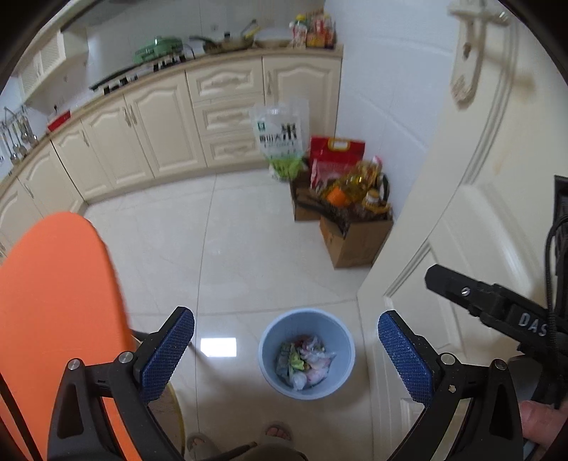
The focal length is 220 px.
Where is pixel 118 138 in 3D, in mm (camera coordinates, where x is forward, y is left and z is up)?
(972, 1029, 685)

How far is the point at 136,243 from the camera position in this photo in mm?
1060

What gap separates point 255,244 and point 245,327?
15.50 inches

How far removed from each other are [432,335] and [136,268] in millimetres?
1213

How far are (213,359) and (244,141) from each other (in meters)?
1.119

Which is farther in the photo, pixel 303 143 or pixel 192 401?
pixel 303 143

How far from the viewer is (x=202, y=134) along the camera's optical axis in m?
1.102

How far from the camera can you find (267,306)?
851 mm

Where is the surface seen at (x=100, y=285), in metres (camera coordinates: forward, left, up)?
(0.145, 0.162, -0.031)

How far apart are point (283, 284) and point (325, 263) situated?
7.95 inches

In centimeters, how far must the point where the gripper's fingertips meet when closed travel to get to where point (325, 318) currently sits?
47.0

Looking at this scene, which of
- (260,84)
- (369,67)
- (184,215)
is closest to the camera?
(369,67)

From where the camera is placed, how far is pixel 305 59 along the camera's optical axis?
81.7 cm

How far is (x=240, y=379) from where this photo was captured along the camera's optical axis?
68.2 cm

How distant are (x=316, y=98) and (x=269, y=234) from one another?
2.538 feet

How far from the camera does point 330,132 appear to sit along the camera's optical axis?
1.174 m

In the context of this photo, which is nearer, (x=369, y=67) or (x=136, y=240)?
(x=369, y=67)

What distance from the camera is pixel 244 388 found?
26.05 inches

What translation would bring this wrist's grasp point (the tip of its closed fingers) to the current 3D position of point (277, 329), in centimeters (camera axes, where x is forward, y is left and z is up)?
(47.1, 2.4, -18.9)

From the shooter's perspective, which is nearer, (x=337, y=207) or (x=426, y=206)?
(x=426, y=206)

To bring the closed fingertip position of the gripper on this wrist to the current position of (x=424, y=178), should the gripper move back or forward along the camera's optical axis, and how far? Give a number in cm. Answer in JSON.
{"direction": "forward", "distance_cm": 22.1}

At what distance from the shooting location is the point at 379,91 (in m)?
0.604

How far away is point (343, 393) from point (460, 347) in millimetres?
517

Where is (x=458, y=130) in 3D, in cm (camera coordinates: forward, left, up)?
(22.5, -25.7, 17.8)

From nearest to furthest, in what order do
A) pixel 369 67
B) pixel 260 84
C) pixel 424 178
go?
1. pixel 424 178
2. pixel 369 67
3. pixel 260 84

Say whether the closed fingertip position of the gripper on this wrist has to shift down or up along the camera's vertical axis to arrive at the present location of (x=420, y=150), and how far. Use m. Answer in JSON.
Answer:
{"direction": "up", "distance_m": 0.302}

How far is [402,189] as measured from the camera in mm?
625
